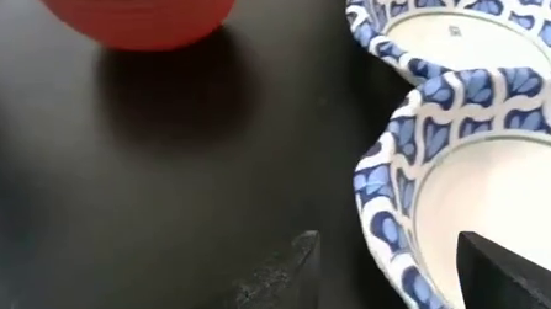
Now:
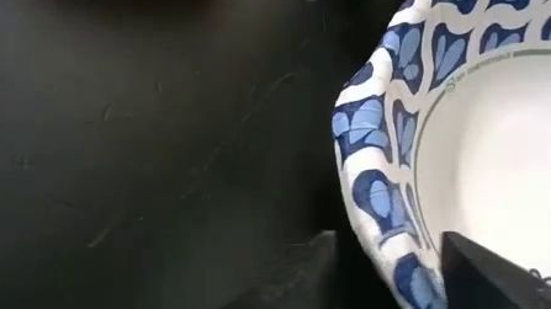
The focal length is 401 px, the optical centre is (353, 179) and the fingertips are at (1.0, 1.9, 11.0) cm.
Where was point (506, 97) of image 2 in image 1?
[483, 170]
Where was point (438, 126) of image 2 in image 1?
[431, 190]
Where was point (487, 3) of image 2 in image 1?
[461, 103]
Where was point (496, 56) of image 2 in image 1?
[471, 140]
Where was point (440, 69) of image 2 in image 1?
[430, 148]
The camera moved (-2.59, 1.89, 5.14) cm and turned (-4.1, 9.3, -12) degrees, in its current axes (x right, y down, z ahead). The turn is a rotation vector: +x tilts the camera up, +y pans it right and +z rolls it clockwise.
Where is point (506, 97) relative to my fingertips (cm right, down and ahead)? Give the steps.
Match in image 1: (483, 170)
Lens distortion: small
Without the rotation = (483, 170) rotated by (4.1, -9.3, 12) degrees = (417, 162)
Parallax in x = 417 - 506 = -89 px
Pixels from centre = 417 - 353 = 64 px
Depth = (focal length * move right - pixels from centre * move ahead) / parallax = (401 * (-2.59) - 64 * 5.14) / (-89) = (-1038.59 - 328.96) / (-89) = -1367.55 / (-89) = 15.4 cm
Right of the camera = (x - centre x) * depth / focal length = (506 - 353) * 15.4 / 401 = 5.9 cm
Down from the camera = (y - centre y) * depth / focal length = (97 - 179) * 15.4 / 401 = -3.1 cm
Offset = (right, down, depth) - fingertips = (5.9, -3.1, 15.4) - (1.0, 1.9, 11.0) = (4.9, -5.0, 4.4) cm
If I closed now, would that point be between the fingertips? no
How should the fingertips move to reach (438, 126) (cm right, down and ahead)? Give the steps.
Match in image 1: (431, 190)
Lens distortion: small
Without the rotation = (431, 190) rotated by (4.1, -9.3, 12) degrees = (364, 170)
Parallax in x = 364 - 438 = -74 px
Pixels from centre = 364 - 353 = 11 px
Depth = (focal length * move right - pixels from centre * move ahead) / parallax = (401 * (-2.59) - 11 * 5.14) / (-74) = (-1038.59 - 56.54) / (-74) = -1095.13 / (-74) = 14.8 cm
Right of the camera = (x - centre x) * depth / focal length = (438 - 353) * 14.8 / 401 = 3.1 cm
Down from the camera = (y - centre y) * depth / focal length = (126 - 179) * 14.8 / 401 = -2.0 cm
Offset = (right, down, depth) - fingertips = (3.1, -2.0, 14.8) - (1.0, 1.9, 11.0) = (2.1, -3.9, 3.8) cm
If I closed now, would that point be between the fingertips? no
